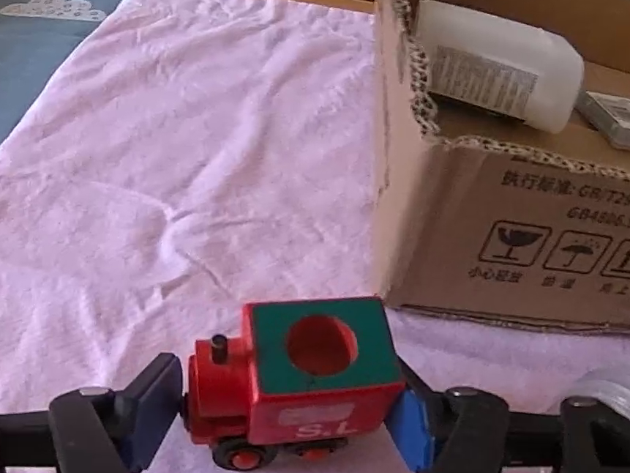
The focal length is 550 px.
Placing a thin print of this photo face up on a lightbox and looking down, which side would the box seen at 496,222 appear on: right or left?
right
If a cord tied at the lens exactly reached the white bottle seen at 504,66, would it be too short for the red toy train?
no
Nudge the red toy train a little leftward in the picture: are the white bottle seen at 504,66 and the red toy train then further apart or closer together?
further apart
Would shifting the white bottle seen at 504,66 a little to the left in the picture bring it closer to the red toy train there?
yes
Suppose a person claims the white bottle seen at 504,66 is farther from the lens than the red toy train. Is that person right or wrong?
right
